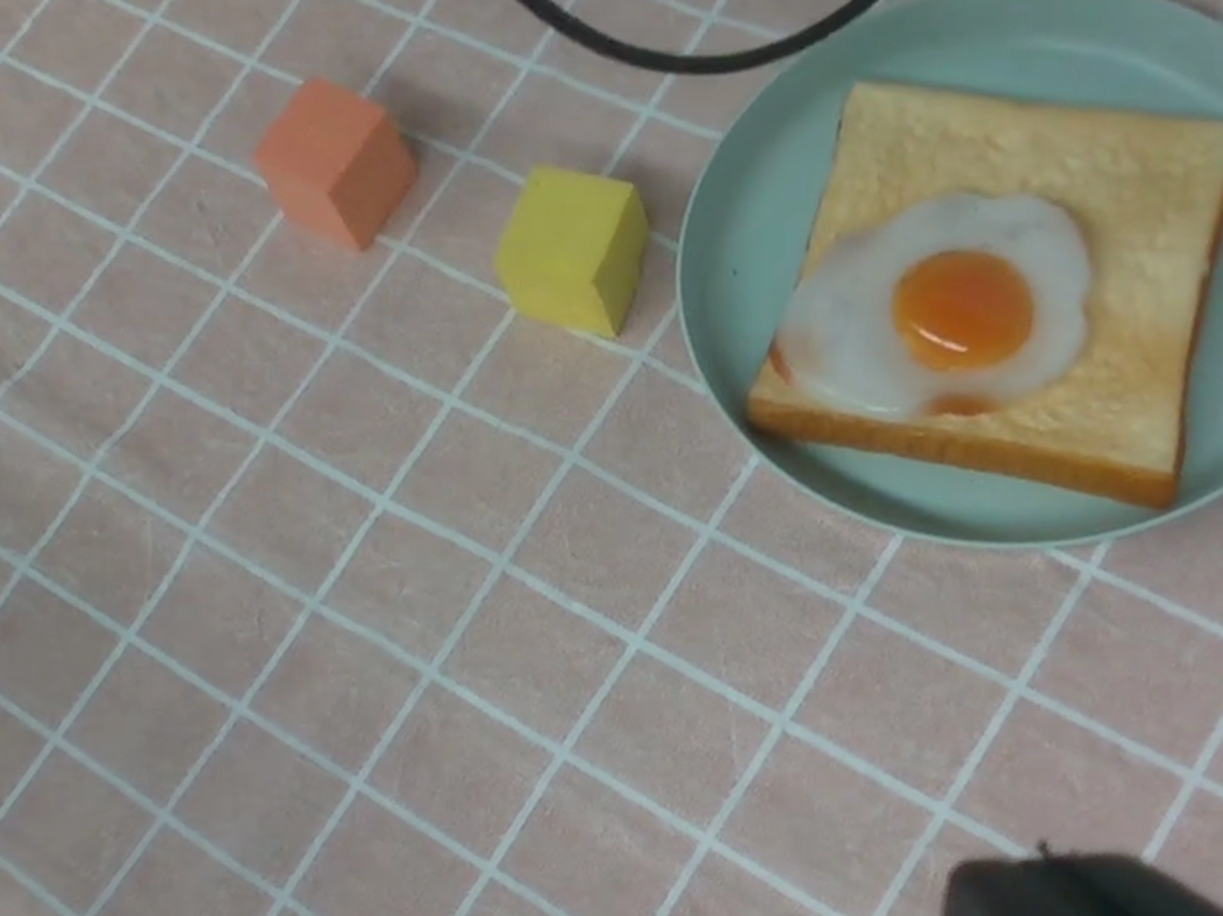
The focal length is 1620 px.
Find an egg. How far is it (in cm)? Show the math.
Location: (932, 322)
Opposite edges: (784, 315), (1086, 294)
Apparent size = √((1086 - 784)² + (315 - 294)²) = 303 px
Real size ≈ 8.1 cm
Distance = focal length · real size / apparent size = 1620 · 8.1 / 303 = 43.3 cm
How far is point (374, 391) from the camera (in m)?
0.531
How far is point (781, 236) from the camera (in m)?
0.506
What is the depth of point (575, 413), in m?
0.508
